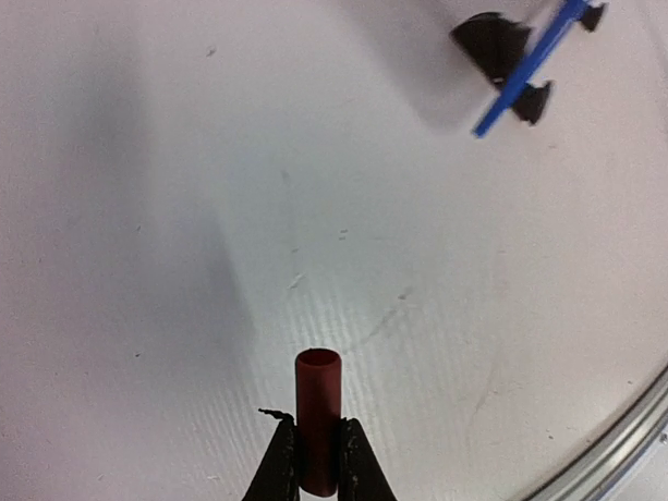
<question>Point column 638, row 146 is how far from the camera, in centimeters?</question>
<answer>25.0</answer>
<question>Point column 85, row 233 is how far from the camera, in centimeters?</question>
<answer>14.0</answer>
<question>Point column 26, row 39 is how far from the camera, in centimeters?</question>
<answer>12.5</answer>
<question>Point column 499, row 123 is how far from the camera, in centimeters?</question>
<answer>20.0</answer>
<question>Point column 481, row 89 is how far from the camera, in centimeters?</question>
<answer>19.6</answer>
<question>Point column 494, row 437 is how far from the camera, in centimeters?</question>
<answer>20.1</answer>
